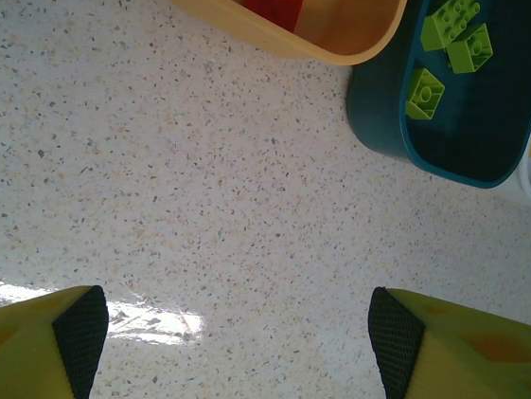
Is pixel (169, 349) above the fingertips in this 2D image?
No

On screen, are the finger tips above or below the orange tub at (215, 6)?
Below

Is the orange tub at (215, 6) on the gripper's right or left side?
Left

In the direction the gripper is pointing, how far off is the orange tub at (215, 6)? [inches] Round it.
5 inches

